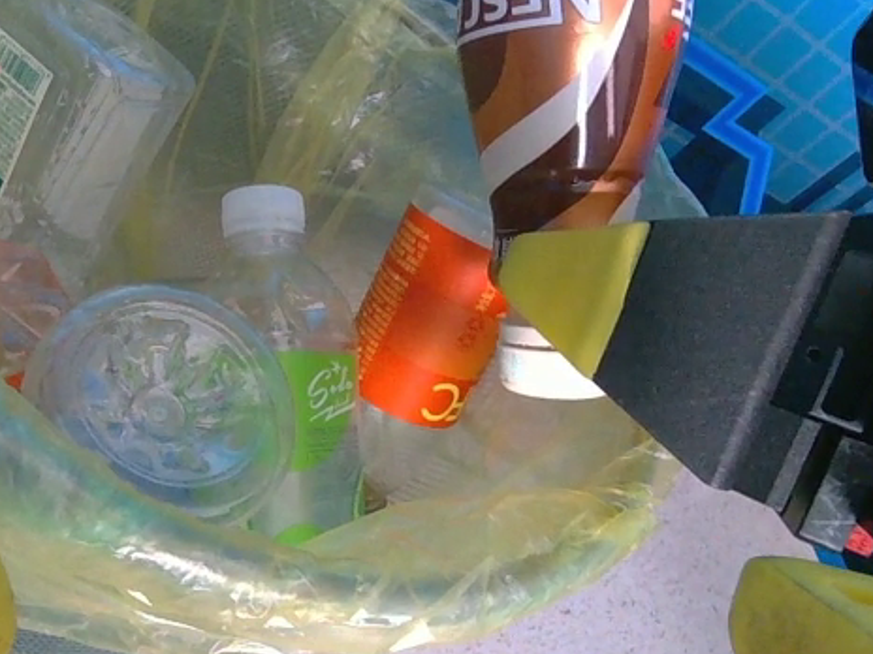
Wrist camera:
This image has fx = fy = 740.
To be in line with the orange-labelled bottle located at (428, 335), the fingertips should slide 2.1 centimeters to the right.
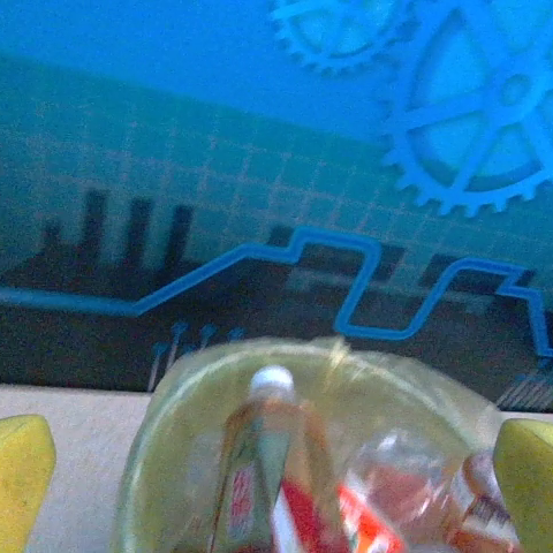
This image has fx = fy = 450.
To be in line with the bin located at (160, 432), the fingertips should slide 6.9 centimeters to the left.
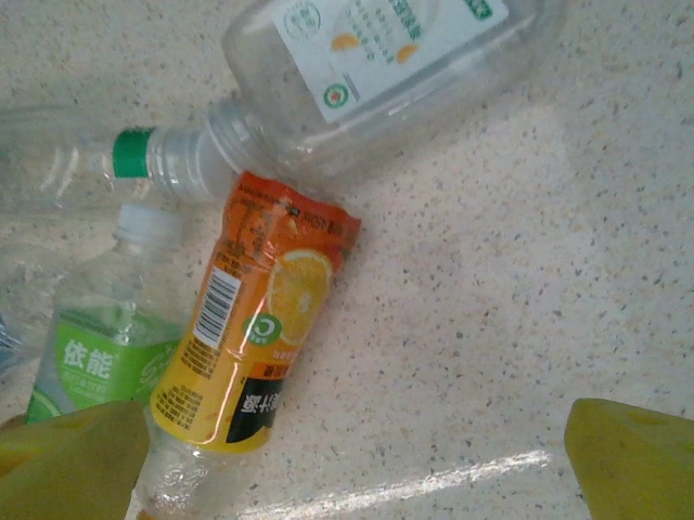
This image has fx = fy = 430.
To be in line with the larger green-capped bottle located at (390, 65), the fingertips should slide 1.6 centimeters to the right.
